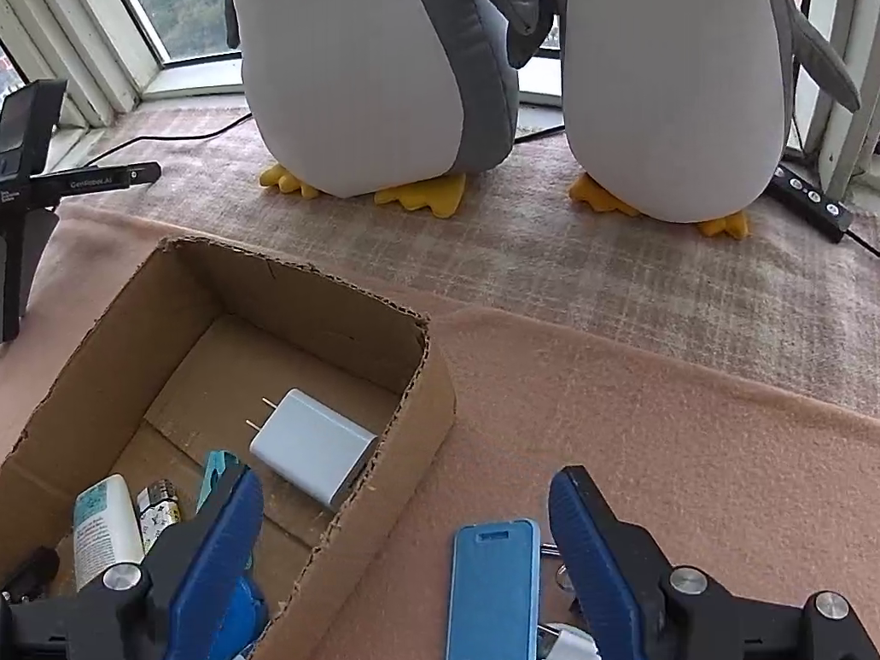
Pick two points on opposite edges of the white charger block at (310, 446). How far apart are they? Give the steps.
True size ~ 3.4 cm
Endpoints: (288, 480), (334, 411)
Size in the image = sqrt((334 - 288)**2 + (480 - 411)**2) = 83 px
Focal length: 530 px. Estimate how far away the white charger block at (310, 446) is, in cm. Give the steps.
Distance = focal length * true size / size in the image = 530 * 3.4 / 83 = 21.7 cm
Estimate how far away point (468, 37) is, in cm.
23.8
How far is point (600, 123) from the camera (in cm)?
22.9
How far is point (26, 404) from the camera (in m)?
0.310
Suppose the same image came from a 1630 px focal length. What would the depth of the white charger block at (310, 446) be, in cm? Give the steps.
Distance = focal length * true size / size in the image = 1630 * 3.4 / 83 = 66.8 cm
